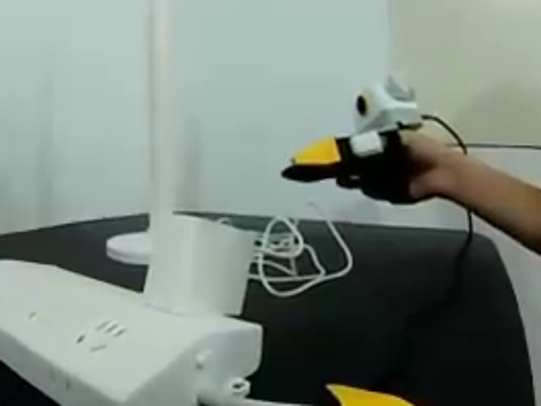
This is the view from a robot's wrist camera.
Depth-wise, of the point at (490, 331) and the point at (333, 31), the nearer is the point at (490, 331).
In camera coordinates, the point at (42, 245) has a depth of 20 inches.
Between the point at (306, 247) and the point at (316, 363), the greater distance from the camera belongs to the point at (306, 247).
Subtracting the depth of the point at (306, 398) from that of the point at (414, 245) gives 17 inches.
